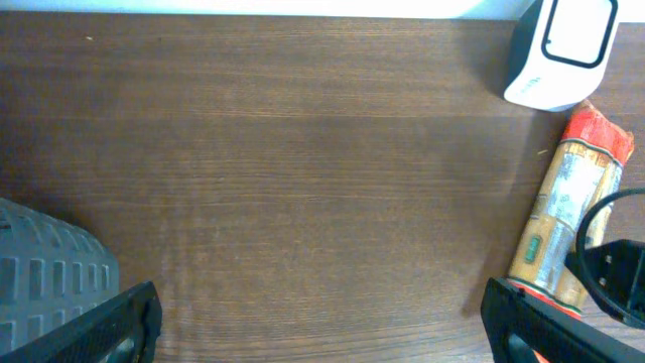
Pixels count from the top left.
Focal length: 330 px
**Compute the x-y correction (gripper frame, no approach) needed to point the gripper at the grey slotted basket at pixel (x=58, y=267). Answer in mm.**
189 mm to the left and 84 mm down

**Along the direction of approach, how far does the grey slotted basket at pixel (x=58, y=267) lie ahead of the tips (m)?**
0.110 m

